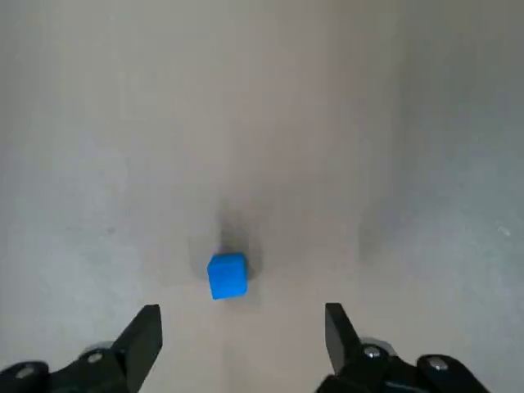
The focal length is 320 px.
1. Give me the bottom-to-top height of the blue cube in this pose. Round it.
Its top is 1 in up.
